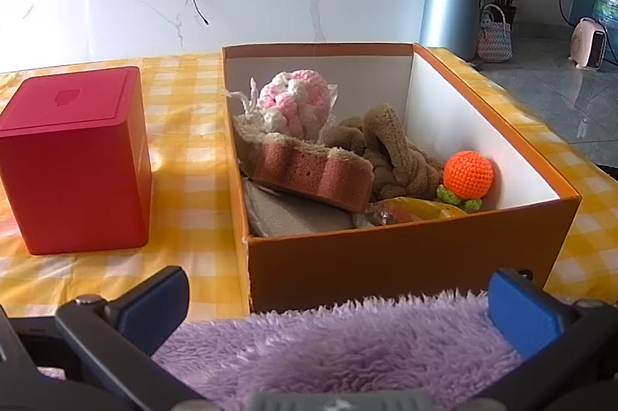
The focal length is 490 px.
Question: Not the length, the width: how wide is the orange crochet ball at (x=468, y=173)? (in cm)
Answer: 4.0 centimeters wide.

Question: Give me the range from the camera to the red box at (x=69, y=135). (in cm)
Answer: 31.1 centimeters or so.

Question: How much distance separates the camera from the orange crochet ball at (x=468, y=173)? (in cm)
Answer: Roughly 37.7 centimeters.

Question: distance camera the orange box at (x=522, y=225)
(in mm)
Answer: Depth: 281 millimeters.

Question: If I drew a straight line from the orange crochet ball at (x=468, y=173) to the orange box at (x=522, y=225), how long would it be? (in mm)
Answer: Close to 101 millimeters.

